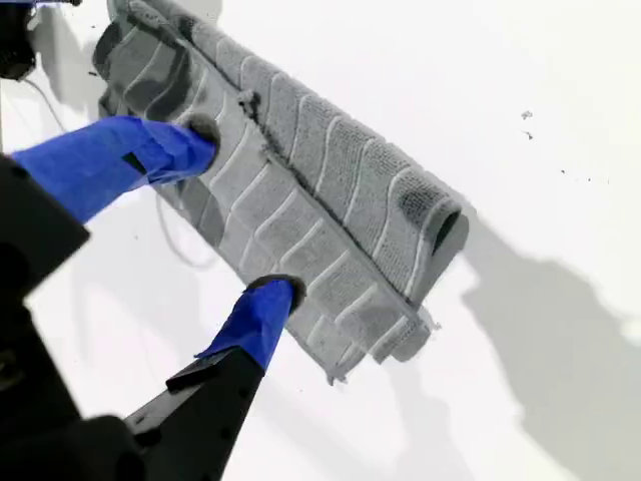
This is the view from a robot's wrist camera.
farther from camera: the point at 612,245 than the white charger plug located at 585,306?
I can't answer that: there isn't a white charger plug in the photo.
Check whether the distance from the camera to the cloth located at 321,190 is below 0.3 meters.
Yes
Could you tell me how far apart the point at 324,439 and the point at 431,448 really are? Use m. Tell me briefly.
About 0.080 meters, straight-line.
